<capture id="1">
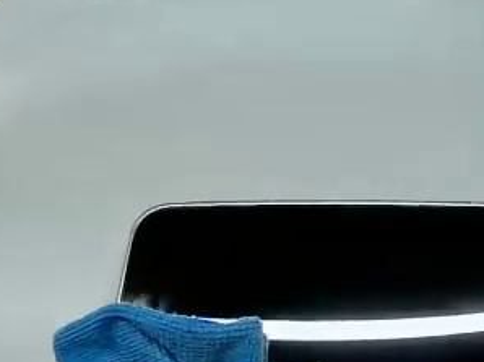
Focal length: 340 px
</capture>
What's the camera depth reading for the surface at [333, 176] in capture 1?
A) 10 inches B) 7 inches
B) 7 inches
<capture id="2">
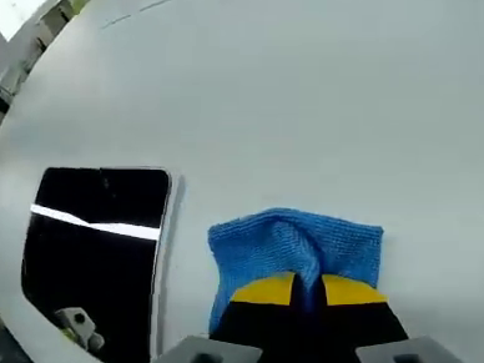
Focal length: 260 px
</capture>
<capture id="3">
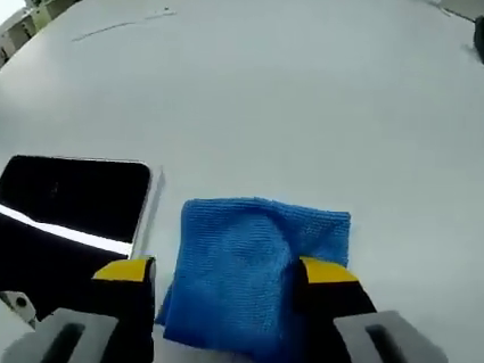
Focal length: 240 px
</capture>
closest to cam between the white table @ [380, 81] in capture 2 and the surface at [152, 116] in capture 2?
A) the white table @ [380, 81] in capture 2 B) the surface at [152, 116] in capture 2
A) the white table @ [380, 81] in capture 2
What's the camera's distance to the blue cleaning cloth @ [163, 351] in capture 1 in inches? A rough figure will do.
4 inches
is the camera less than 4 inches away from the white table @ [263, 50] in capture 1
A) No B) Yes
A) No
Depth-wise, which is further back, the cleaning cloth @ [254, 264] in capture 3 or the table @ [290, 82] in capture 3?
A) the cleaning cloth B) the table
B) the table
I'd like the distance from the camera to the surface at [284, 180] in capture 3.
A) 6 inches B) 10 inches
A) 6 inches
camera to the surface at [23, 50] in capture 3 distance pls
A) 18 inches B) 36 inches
A) 18 inches
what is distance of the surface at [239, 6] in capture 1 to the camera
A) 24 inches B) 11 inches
B) 11 inches
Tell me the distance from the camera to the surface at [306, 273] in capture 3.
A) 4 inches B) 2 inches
A) 4 inches
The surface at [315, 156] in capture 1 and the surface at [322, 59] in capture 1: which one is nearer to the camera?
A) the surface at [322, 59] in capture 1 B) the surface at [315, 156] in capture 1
B) the surface at [315, 156] in capture 1
